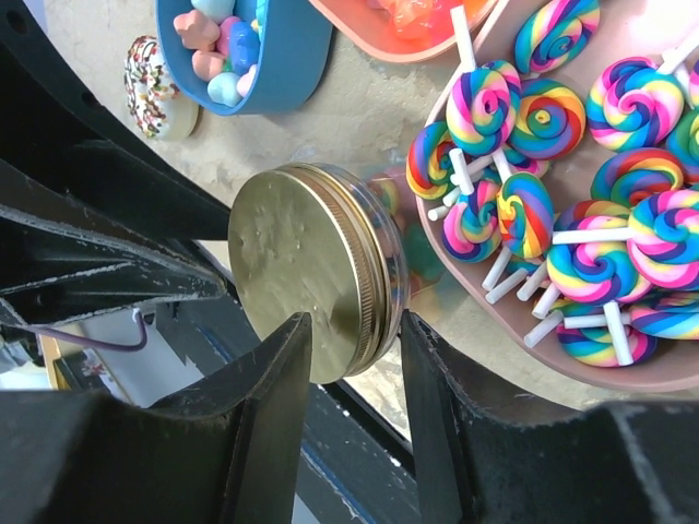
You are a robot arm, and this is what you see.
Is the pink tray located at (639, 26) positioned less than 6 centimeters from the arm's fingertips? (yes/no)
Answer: no
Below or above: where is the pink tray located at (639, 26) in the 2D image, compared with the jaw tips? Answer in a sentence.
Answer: The pink tray located at (639, 26) appears above the jaw tips in the 2D image.
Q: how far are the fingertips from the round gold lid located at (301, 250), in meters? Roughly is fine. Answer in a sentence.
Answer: The straight-line distance between the gripper tips and the round gold lid located at (301, 250) is 0.03 meters.
